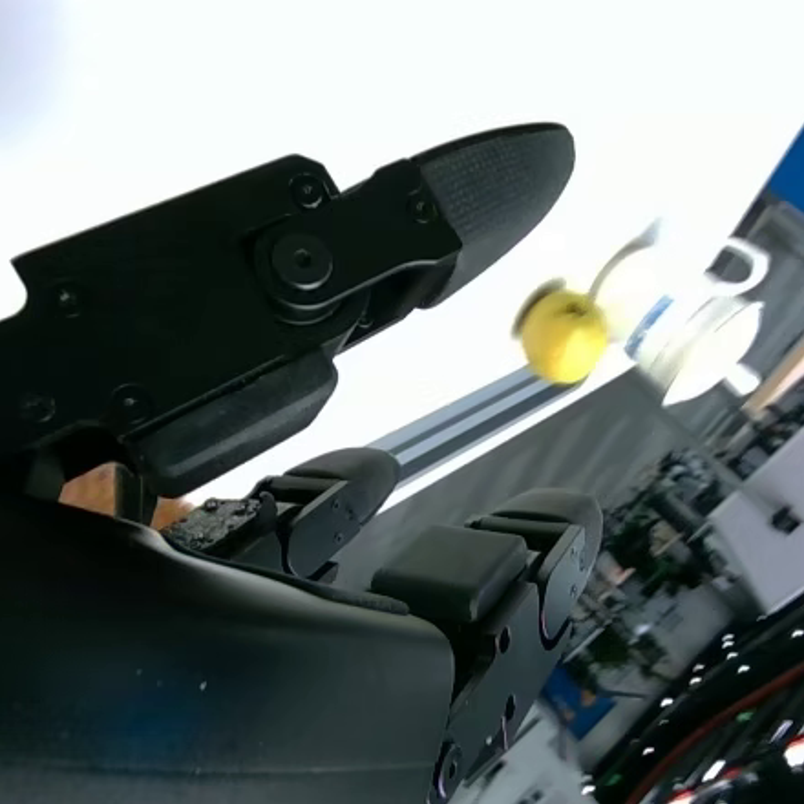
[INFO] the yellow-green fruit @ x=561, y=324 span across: 5.5 cm
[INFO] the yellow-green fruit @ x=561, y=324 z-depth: 47.0 cm
